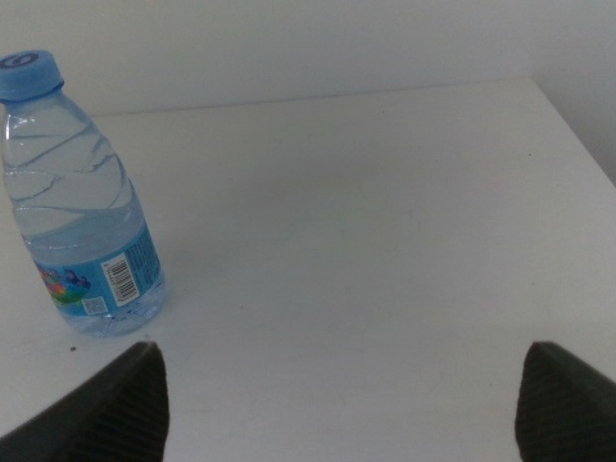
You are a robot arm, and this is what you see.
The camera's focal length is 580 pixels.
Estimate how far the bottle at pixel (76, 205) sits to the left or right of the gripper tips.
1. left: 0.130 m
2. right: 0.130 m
1
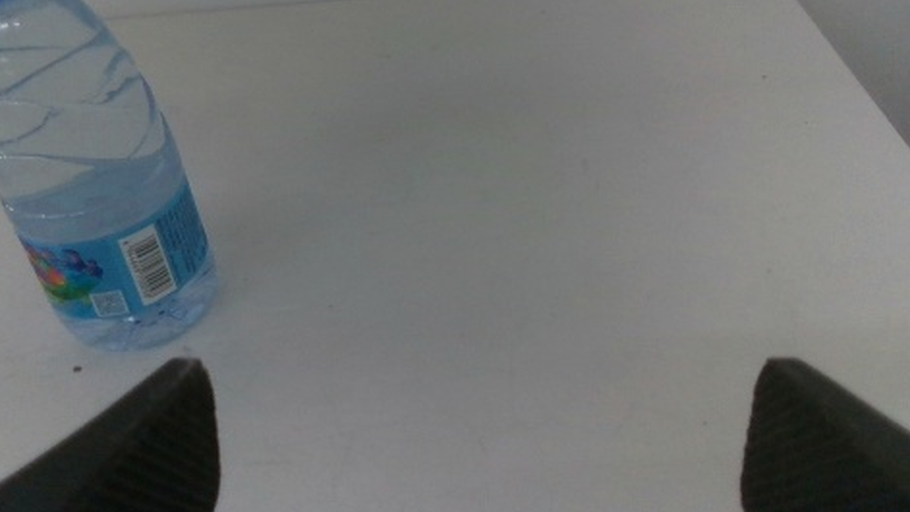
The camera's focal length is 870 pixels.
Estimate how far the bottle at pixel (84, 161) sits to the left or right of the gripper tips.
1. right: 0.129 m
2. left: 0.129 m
2
